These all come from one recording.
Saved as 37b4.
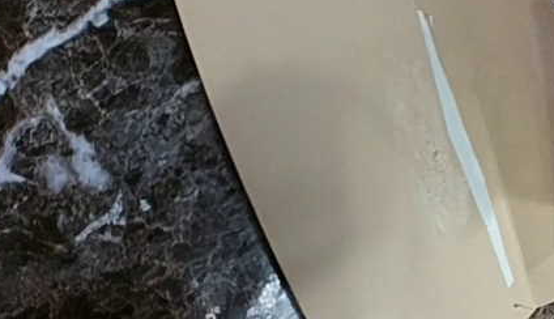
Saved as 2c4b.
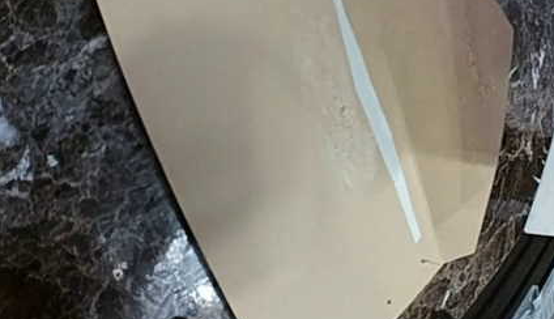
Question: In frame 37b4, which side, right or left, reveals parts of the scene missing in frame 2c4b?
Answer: Left

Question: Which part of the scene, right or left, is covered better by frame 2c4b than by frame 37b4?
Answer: Right

